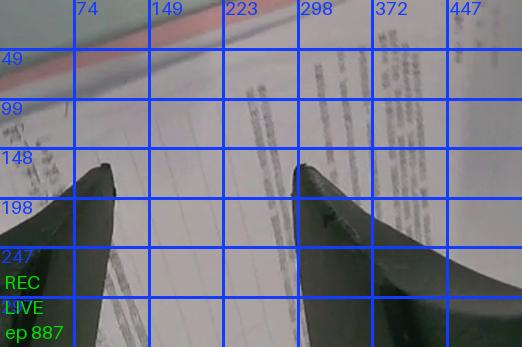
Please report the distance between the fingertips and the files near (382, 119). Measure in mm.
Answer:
approximately 102 mm
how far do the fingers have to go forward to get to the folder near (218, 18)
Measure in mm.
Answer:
approximately 58 mm
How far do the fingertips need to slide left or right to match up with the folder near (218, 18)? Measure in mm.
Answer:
right 8 mm
